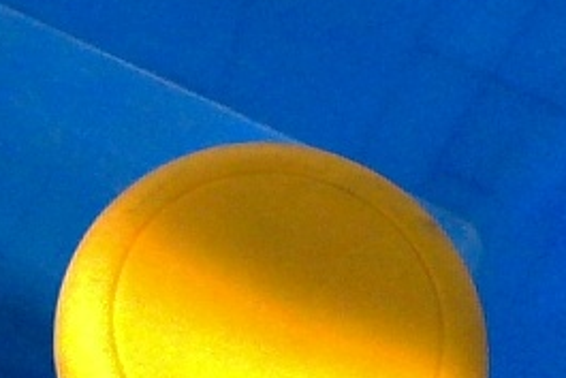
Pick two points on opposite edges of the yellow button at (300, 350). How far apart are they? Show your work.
Physical span ≈ 3.7 cm
Opposite edges: (56, 350), (485, 350)
Span in the image = 485 − 56 = 429 px
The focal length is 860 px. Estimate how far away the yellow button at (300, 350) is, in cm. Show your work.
Depth = focal length × physical span ÷ span in the image = 860 × 3.7 ÷ 429 = 7.4 cm
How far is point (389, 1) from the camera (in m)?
0.284
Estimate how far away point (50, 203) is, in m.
0.352
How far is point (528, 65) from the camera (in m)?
0.278
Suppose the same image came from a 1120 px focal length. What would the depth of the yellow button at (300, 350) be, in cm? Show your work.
Depth = focal length × physical span ÷ span in the image = 1120 × 3.7 ÷ 429 = 9.7 cm
